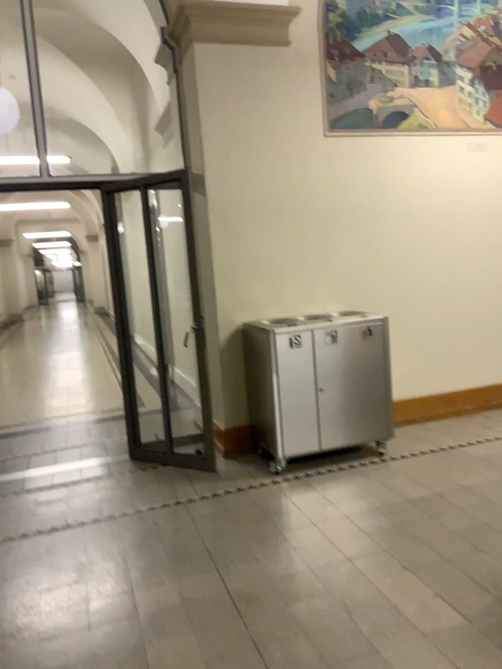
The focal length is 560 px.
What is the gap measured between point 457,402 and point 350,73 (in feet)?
9.35

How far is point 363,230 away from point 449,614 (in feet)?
9.73

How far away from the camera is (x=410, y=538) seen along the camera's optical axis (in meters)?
2.80

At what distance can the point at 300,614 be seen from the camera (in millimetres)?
2273

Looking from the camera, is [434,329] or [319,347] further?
[434,329]

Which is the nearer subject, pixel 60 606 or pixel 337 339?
pixel 60 606

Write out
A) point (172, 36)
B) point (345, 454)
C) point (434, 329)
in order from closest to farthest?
point (345, 454) < point (172, 36) < point (434, 329)

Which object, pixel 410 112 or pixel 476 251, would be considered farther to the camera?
pixel 476 251

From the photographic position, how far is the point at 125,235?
438 cm

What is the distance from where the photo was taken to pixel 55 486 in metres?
3.89

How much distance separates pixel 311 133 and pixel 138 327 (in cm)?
199

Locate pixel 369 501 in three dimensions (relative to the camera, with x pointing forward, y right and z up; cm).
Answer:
(327, 70, -102)

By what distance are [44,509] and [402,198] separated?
138 inches

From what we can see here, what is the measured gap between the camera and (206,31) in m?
3.96

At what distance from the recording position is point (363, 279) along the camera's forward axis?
4.50m

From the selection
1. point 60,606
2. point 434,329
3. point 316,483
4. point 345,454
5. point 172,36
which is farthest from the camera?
point 434,329

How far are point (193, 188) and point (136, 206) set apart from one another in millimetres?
576

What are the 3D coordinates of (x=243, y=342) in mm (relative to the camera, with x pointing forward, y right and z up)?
(4195, -50, -114)

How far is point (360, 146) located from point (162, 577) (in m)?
3.40

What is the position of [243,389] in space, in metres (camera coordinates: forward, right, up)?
(4.27, -0.05, -0.48)

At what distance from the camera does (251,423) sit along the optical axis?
4320 millimetres

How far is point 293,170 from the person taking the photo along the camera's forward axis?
4.23 m

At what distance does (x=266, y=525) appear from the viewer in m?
3.09
